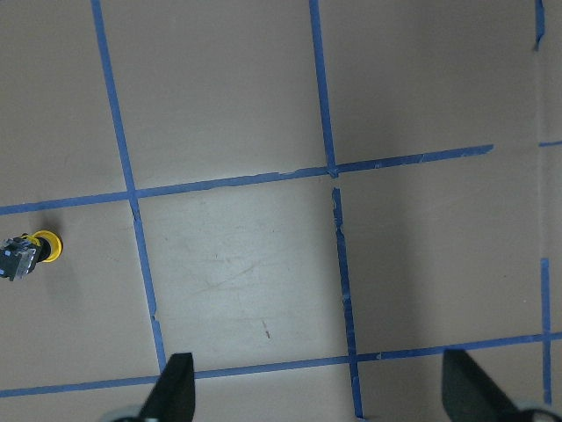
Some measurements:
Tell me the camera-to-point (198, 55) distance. 0.449 meters
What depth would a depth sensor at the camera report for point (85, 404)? 0.531 meters
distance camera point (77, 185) 0.478 meters
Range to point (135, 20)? 0.442 meters
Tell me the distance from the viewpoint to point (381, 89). 0.453 meters
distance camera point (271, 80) 0.453 meters
